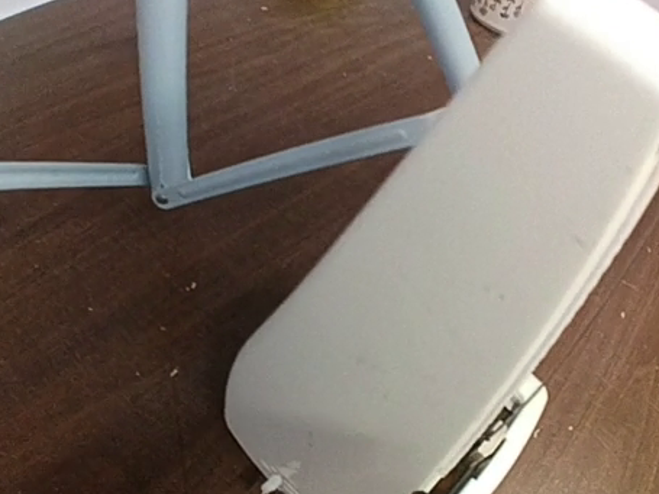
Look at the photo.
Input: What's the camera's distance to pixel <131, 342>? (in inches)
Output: Depth: 8.6 inches.
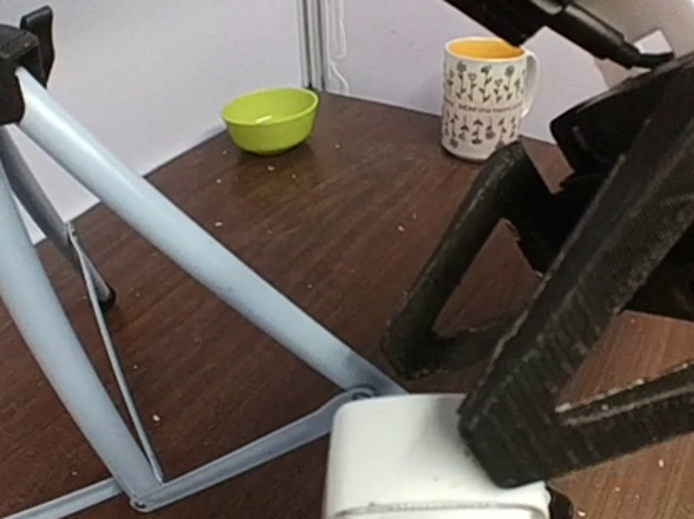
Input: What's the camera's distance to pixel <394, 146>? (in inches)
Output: Depth: 25.0 inches.
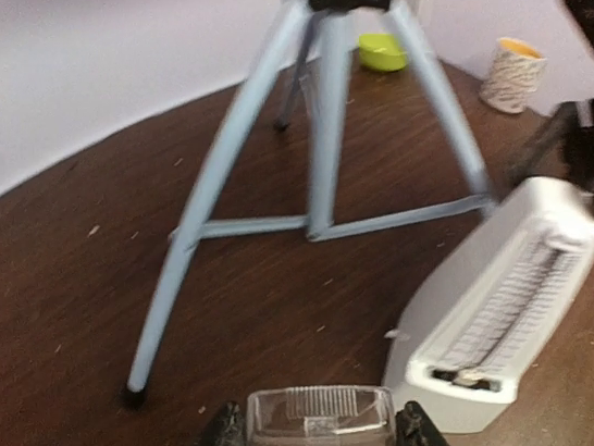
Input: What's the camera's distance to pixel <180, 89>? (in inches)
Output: Depth: 21.8 inches.
